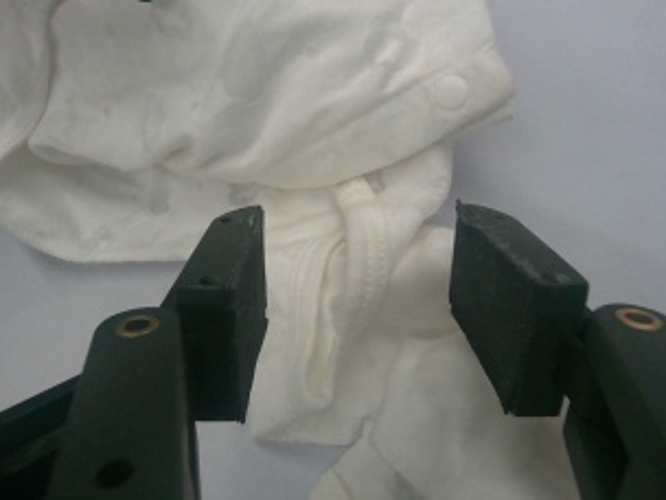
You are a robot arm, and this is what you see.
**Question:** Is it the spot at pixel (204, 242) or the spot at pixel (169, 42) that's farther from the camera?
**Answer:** From the camera's viewpoint, the farther of the spot at pixel (204, 242) and the spot at pixel (169, 42) is the spot at pixel (169, 42).

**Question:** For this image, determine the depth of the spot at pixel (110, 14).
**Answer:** The camera is separated from the spot at pixel (110, 14) by 15.7 centimeters.

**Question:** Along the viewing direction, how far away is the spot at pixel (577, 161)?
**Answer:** From where the picture was taken, the spot at pixel (577, 161) is about 15.5 centimeters away.

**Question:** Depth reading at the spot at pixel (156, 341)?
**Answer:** Relative to the camera, the spot at pixel (156, 341) sits at a depth of 6.8 centimeters.

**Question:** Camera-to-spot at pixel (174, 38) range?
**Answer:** The spot at pixel (174, 38) lies at roughly 15.1 centimeters from the camera.

